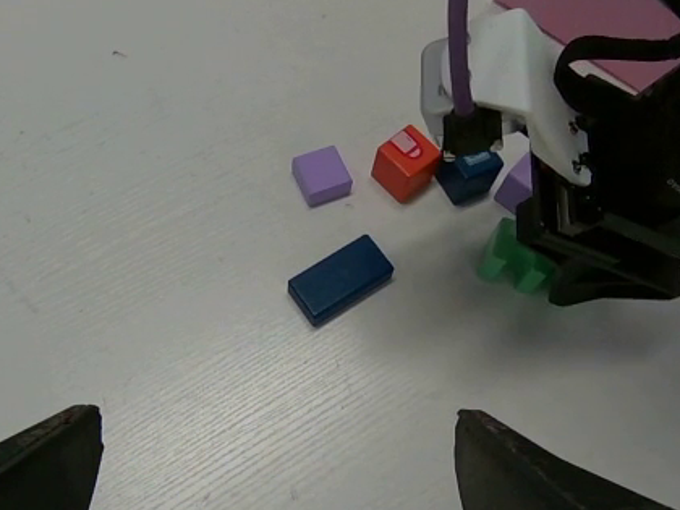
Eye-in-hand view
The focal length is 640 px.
Question: Split the photo with one vertical cut so the purple block near [321, 175] and the dark blue block near [462, 190] land in different parts: is the dark blue block near [462, 190] in the right or left part?
Answer: Right

Question: Is more or less of the dark blue block near [462, 190] found on the photo's right half than on its left half?
Answer: More

